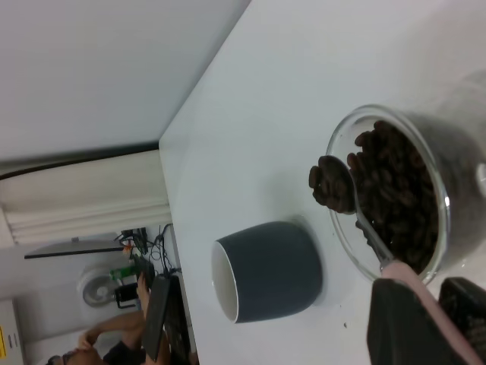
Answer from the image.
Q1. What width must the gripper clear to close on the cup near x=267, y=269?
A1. 11.2 cm

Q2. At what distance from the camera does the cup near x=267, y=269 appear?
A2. 41.5 cm

